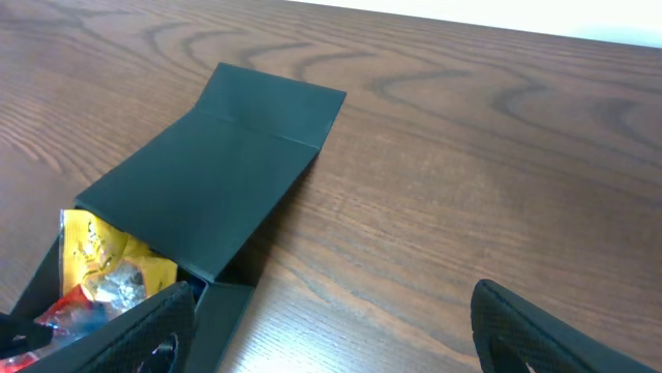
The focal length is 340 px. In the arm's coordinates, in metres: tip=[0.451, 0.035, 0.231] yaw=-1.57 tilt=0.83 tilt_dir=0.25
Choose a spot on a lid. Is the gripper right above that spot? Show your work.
Lid: at (193, 191)
Where the gripper would land: (396, 311)
Gap right in the picture ~ -0.198 m
Gap up in the picture ~ 0.118 m
Picture right, in the arm's axes = (cos(yaw), sin(yaw)) = (cos(-1.57), sin(-1.57)) = (0.001, -1.000)
Picture up, in the arm's axes = (-sin(yaw), cos(yaw)) = (1.000, 0.001)
Move = gap right * picture right + gap up * picture up = -0.198 * (0.001, -1.000) + 0.118 * (1.000, 0.001) = (0.118, 0.198) m
Target = tip + move = (0.451, 0.035) + (0.118, 0.198) = (0.569, 0.233) m
Distance to move = sqrt(0.118**2 + 0.198**2) = 0.230 m
Lined up (within 0.02 m)? 0.230 >= 0.02, so no
